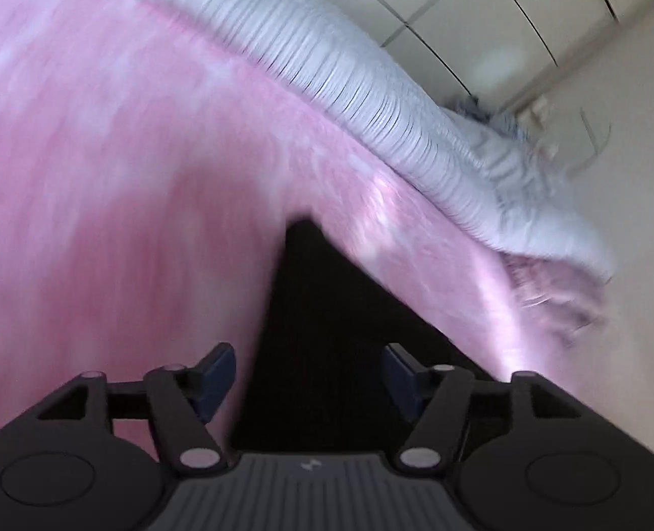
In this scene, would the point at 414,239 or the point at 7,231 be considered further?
the point at 414,239

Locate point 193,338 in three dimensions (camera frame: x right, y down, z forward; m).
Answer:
(-0.078, 0.043, 0.208)

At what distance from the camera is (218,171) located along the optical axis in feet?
1.038

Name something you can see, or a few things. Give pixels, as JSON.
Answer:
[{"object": "black garment", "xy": [318, 321]}]

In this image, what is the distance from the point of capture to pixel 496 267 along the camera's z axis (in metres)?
0.889

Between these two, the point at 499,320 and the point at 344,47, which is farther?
the point at 499,320

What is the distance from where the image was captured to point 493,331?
25.00 inches

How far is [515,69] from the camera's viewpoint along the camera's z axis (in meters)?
1.855

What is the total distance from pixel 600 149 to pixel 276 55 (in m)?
1.771

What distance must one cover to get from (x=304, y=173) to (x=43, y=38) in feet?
1.069

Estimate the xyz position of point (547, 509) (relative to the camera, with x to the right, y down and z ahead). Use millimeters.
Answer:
(36, 39, 43)

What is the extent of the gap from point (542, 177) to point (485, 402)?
3.939 feet

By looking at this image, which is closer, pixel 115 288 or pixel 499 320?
pixel 115 288

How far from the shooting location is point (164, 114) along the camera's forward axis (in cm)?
30.1

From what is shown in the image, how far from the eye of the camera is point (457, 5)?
5.151 feet

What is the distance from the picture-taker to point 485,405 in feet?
0.276

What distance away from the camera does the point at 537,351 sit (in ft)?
2.706

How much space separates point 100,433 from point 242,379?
16.1cm
